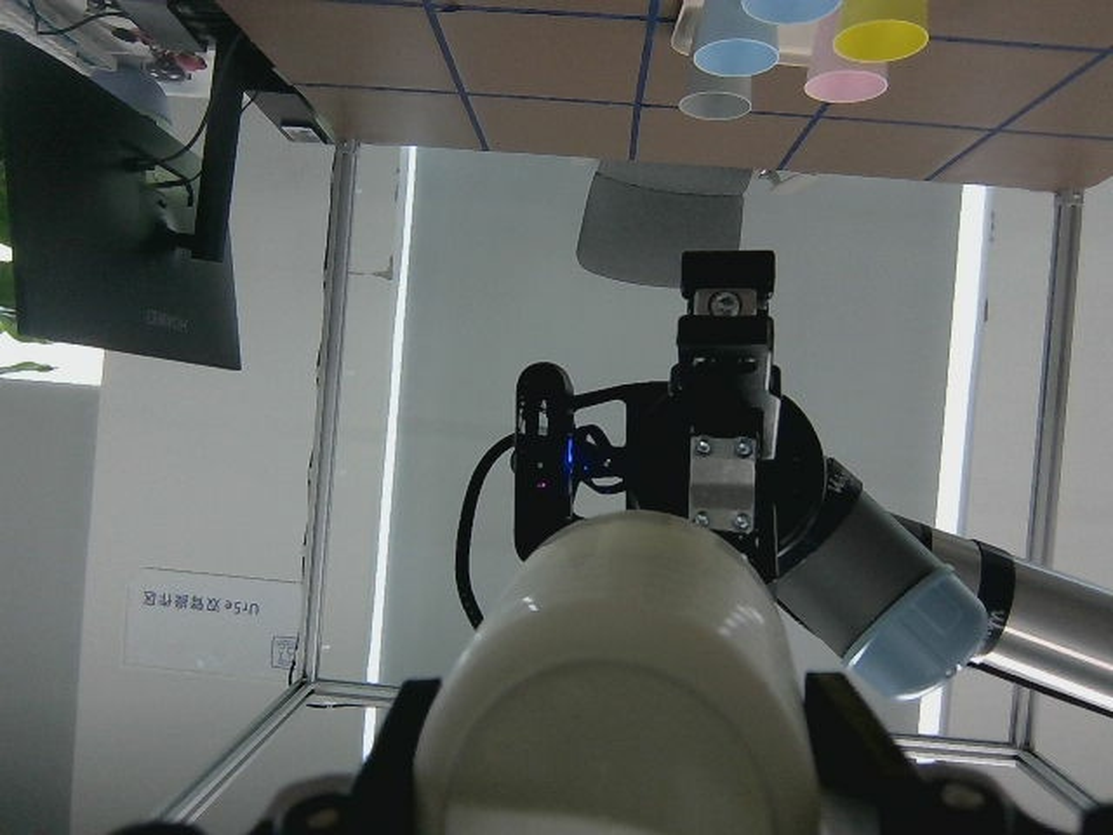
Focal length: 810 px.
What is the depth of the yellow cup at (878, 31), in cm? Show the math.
True size ≈ 7.0 cm
Edges: (839, 31), (927, 31)
Size in pixels = 927 - 839 = 88 px
Depth = focal length · true size / size in pixels = 810 · 7.0 / 88 = 64.4 cm
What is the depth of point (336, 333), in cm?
128.4
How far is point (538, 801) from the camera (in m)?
0.124
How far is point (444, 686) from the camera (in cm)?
13.3
